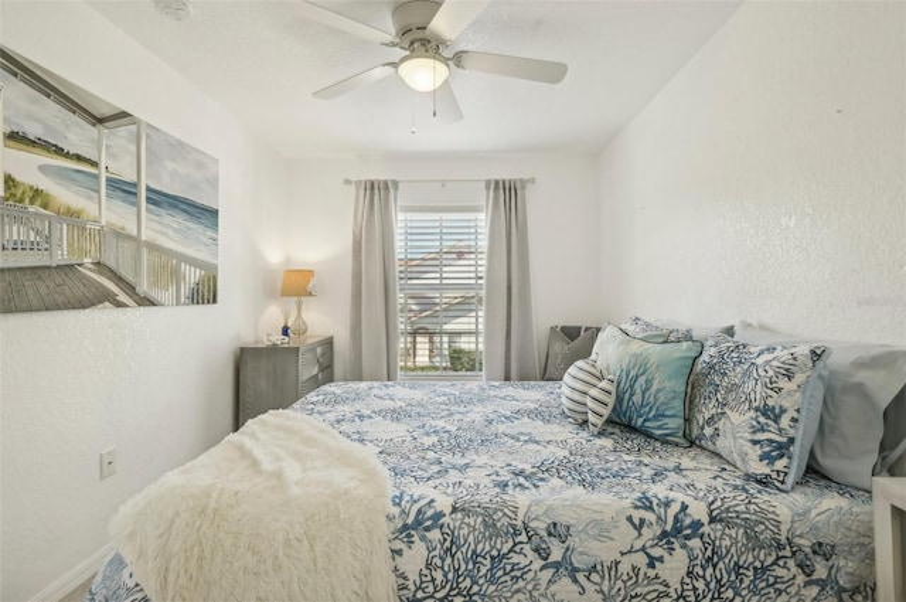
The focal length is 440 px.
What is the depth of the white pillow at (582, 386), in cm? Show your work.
Opposite edges: (590, 359), (568, 417)
Real span ≈ 26.0 cm
Span in pixels = √((590 - 568)² + (417 - 359)²) = 62 px
Depth = focal length × real span / span in pixels = 440 × 26.0 / 62 = 184.5 cm
